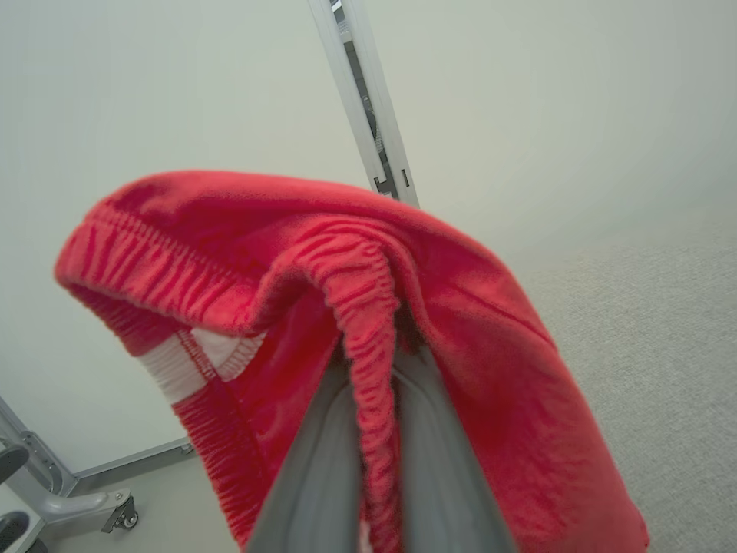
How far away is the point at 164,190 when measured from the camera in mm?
84

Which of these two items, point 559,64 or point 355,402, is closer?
point 355,402

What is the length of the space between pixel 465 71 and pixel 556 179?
0.280 metres

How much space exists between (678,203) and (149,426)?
1288 millimetres

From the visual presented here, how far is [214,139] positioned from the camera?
27.08 inches

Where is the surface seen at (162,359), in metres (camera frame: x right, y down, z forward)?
(-0.066, 0.027, 0.120)

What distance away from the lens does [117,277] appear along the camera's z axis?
8.7 centimetres

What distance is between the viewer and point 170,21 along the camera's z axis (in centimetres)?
61.9

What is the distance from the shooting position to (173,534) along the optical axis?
0.751 m

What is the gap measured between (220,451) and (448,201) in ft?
2.292

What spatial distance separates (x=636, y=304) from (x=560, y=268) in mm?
122

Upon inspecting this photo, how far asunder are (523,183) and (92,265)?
0.790m

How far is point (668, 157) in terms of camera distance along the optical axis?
0.758m

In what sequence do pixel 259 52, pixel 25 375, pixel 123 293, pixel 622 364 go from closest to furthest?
pixel 123 293 < pixel 622 364 < pixel 259 52 < pixel 25 375

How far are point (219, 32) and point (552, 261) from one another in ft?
2.143

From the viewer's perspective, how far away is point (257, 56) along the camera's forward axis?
2.135 feet

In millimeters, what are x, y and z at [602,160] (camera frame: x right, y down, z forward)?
(470, -234, 750)

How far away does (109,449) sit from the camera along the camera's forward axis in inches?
35.02

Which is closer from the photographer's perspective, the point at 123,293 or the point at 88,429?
the point at 123,293

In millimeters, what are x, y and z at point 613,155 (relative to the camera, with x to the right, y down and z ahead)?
(493, -243, 748)

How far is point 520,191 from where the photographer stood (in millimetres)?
761

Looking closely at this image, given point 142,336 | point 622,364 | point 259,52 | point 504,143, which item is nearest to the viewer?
point 142,336

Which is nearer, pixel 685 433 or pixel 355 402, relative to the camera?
pixel 355 402
